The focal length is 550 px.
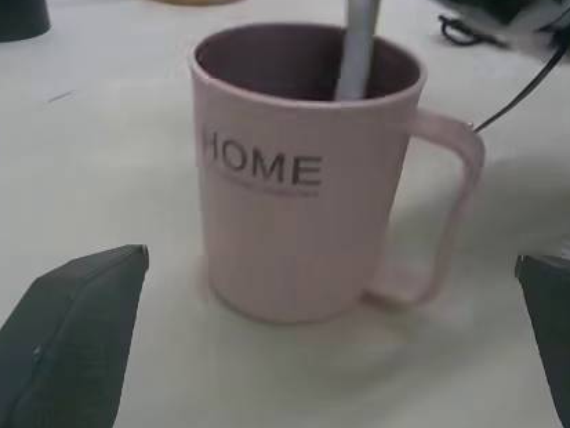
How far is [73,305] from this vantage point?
0.071 m

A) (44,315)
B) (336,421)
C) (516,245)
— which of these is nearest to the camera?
(44,315)

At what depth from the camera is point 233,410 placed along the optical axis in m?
0.174

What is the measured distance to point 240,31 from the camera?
0.210 m

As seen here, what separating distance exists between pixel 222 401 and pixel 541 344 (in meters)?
0.115

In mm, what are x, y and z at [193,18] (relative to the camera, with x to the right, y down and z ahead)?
(-94, -203, 574)

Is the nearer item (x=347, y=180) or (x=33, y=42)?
(x=347, y=180)

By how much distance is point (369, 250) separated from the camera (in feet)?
0.676

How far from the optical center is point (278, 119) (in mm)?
161

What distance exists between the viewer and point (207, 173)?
7.47 inches

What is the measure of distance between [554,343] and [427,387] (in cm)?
10.9

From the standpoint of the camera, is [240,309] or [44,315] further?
[240,309]

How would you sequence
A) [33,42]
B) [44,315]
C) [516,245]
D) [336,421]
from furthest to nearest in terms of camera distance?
[33,42]
[516,245]
[336,421]
[44,315]

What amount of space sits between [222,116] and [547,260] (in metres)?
0.107

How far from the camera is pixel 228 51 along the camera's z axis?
0.688 ft

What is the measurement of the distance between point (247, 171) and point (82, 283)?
10.3 cm

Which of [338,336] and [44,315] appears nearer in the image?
[44,315]

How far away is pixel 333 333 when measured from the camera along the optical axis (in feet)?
0.674

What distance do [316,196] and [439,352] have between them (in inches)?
3.11

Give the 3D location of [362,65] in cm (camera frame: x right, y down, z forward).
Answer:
(2.7, -5.2, 19.4)

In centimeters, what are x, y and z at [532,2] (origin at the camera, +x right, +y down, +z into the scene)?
(10.8, -9.3, 23.7)

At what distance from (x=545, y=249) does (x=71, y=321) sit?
0.246 m

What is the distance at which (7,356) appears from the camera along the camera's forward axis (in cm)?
6.2
